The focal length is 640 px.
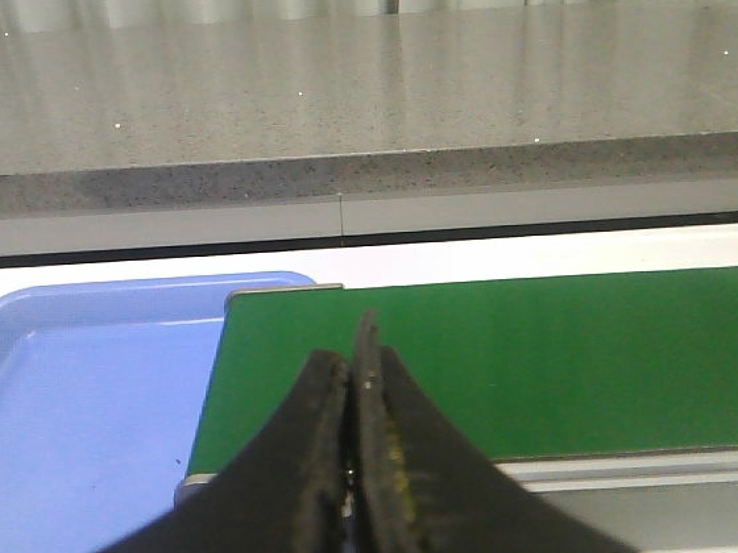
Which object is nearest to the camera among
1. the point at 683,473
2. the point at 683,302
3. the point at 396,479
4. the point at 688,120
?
the point at 396,479

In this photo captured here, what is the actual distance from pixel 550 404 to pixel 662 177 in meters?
0.333

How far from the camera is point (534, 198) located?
594 millimetres

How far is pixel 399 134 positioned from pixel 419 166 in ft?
0.145

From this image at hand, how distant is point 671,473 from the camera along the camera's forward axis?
0.320 meters

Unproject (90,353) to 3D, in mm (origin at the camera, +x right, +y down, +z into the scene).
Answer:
(-212, 58, 492)

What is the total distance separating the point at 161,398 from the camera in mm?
449

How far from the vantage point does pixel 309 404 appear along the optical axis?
0.300 feet

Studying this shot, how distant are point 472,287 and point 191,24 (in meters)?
0.819

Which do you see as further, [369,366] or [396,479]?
[369,366]

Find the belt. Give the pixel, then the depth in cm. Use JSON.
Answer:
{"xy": [508, 357], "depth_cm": 37.2}

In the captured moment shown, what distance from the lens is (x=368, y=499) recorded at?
0.257 ft

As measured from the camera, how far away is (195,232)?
0.597 metres

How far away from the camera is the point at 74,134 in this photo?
63.2 cm

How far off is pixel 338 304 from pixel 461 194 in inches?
8.63

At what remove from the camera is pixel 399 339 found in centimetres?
39.1

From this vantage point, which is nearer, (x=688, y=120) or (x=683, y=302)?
(x=683, y=302)

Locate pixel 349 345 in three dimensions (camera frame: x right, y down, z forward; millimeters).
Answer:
(-11, 41, 385)

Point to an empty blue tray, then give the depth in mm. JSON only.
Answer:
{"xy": [46, 415], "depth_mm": 440}
